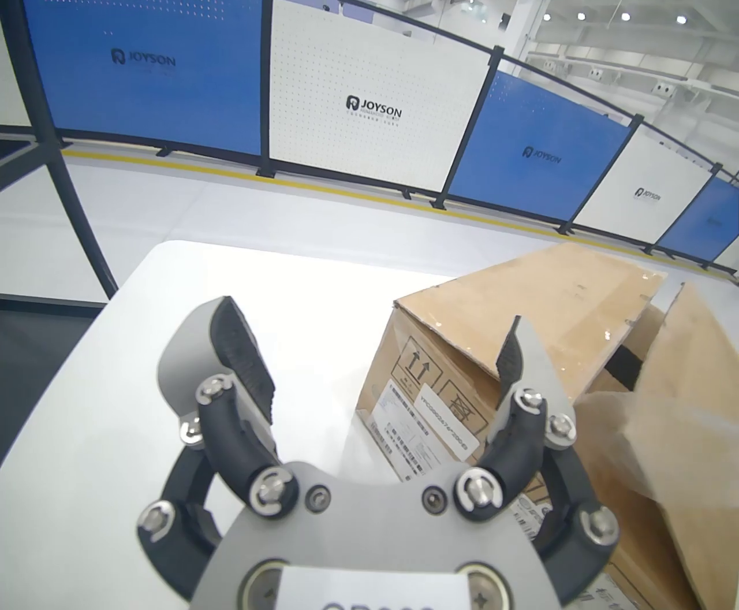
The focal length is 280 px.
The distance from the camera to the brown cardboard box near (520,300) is 0.2 m.
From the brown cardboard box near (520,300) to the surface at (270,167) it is 2.4 m.
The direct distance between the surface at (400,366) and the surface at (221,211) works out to 1.9 m.
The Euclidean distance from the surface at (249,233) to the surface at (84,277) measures 0.8 m.
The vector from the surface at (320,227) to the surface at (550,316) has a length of 1.8 m.
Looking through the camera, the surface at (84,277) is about 1.1 m away.
